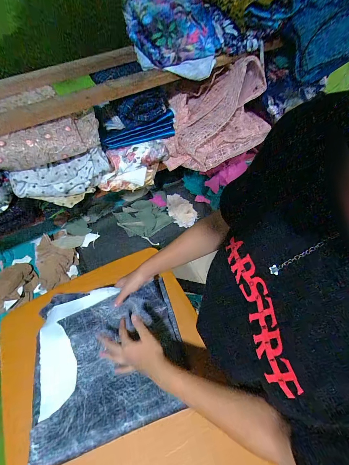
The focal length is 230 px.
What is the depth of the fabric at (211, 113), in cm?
61.7
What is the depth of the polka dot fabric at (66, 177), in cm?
53.3
